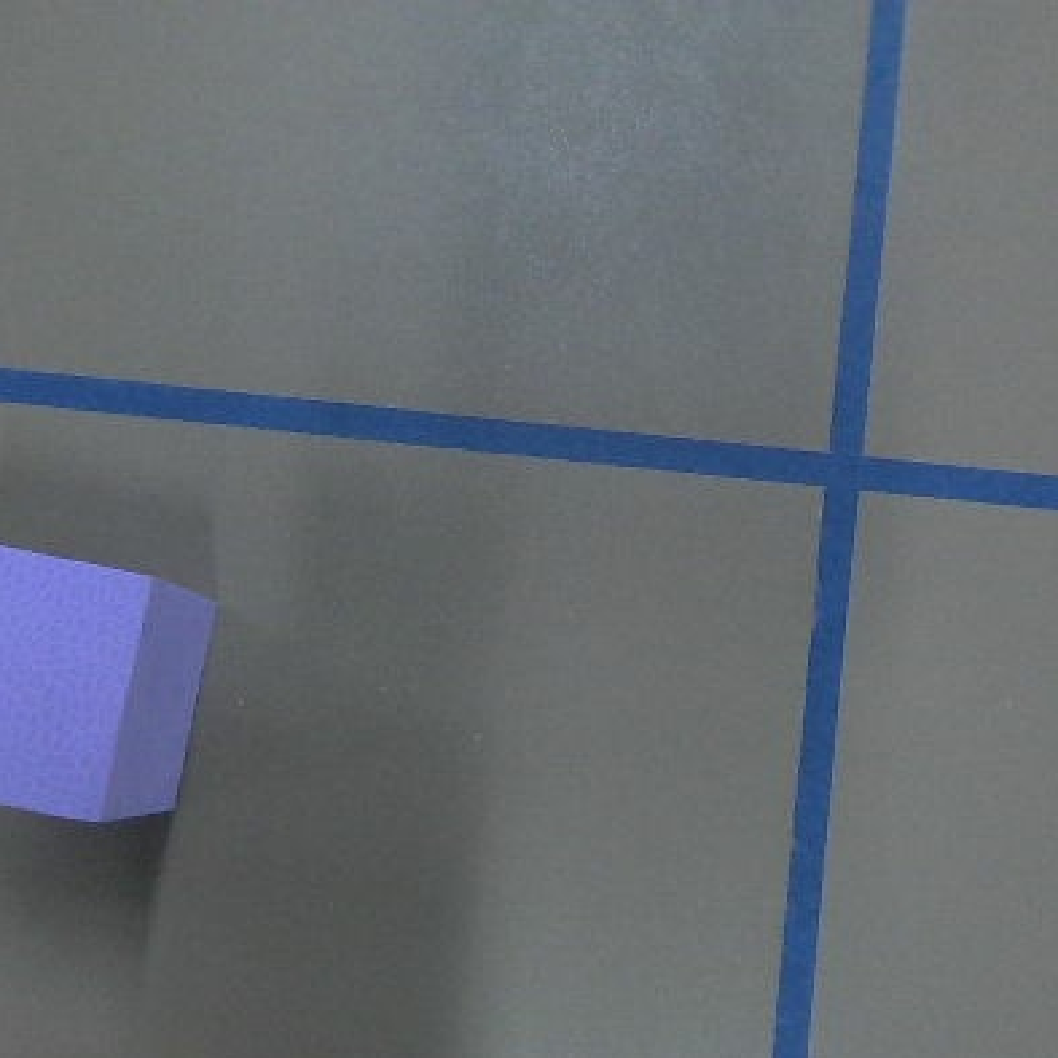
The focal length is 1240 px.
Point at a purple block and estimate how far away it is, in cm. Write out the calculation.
Position in the image: (38, 678)
Endpoints: (11, 804), (61, 559)
Apparent size = √((61 - 11)² + (804 - 559)²) = 250 px
Physical size ≈ 5.9 cm
Depth = focal length · physical size / apparent size = 1240 · 5.9 / 250 = 29.3 cm
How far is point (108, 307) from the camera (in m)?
0.36
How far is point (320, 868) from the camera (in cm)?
35.1
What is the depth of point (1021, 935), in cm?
35.2
